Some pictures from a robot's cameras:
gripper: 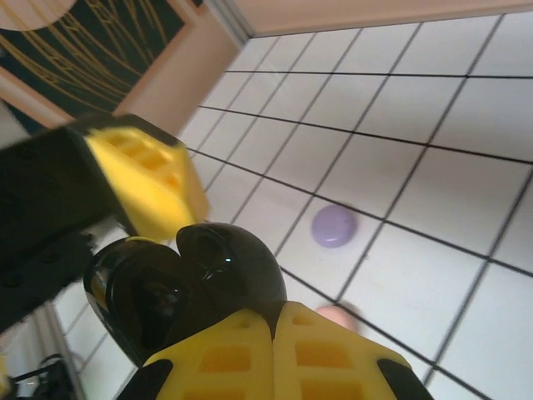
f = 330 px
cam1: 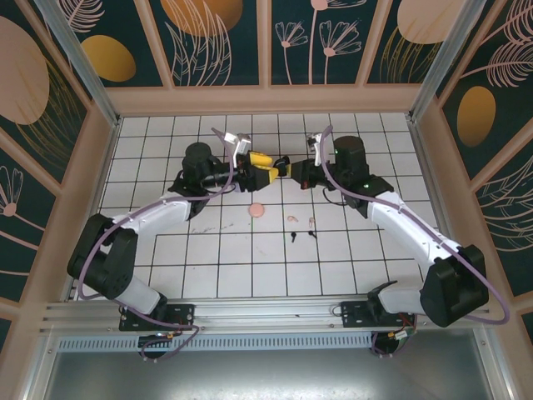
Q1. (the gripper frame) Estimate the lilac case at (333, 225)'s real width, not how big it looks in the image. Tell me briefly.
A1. My estimate is 4.9 centimeters.

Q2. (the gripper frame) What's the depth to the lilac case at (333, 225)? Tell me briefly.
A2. Somewhere near 35.6 centimeters.

